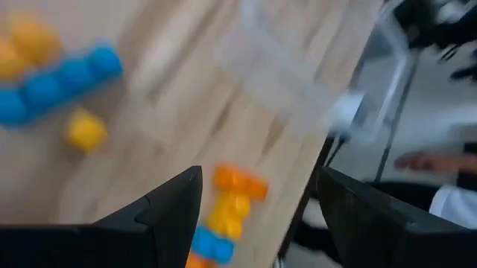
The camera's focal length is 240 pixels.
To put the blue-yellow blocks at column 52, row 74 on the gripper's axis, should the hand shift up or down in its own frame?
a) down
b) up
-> b
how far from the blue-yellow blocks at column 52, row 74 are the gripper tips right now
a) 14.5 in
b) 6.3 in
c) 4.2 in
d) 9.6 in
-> d
